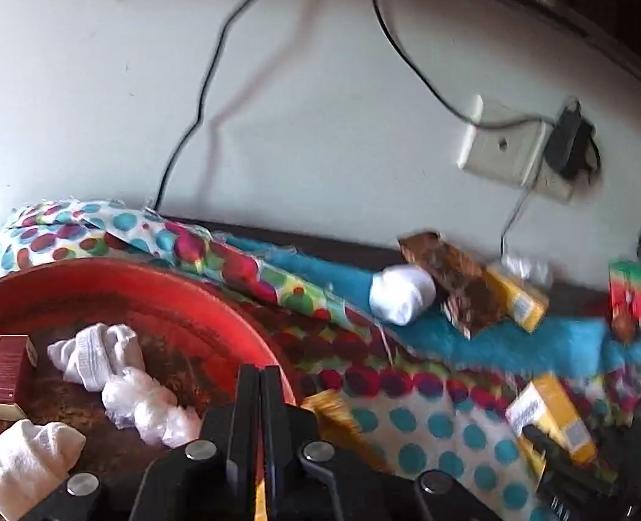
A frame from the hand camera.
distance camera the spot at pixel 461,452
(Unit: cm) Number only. 26.1
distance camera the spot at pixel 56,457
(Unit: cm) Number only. 15.0
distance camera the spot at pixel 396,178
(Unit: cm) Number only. 40.9
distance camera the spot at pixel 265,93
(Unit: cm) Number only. 34.7
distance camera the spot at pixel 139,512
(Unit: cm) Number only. 5.0
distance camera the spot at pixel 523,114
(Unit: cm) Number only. 35.6
